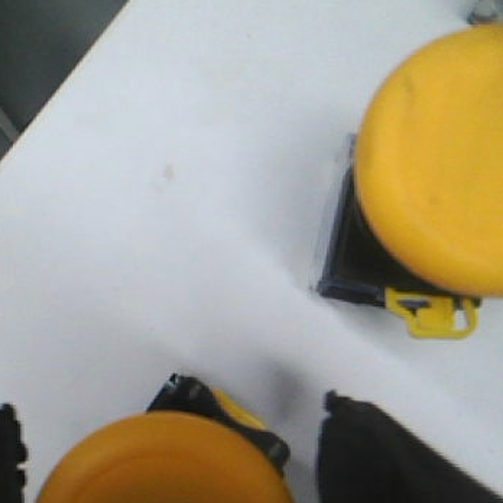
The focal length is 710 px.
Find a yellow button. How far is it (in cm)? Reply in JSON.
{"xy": [492, 148], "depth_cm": 9.7}
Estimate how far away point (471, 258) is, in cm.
9.6
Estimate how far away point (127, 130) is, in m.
0.18
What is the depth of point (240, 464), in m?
0.10
